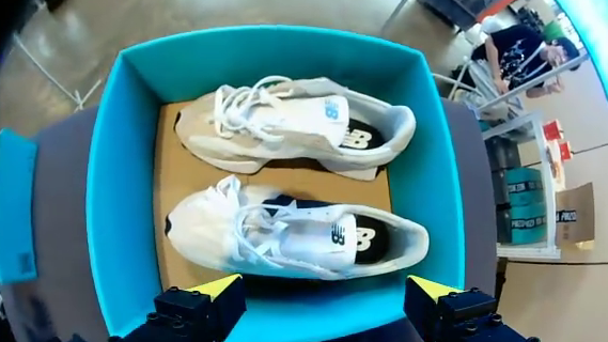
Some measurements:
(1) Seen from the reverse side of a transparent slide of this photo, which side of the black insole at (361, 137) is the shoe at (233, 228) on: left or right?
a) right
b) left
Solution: a)
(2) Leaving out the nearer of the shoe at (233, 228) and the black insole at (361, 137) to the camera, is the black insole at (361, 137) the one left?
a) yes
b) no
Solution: a)
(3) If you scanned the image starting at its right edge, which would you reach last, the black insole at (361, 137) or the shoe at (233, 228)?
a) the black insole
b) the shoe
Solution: b)
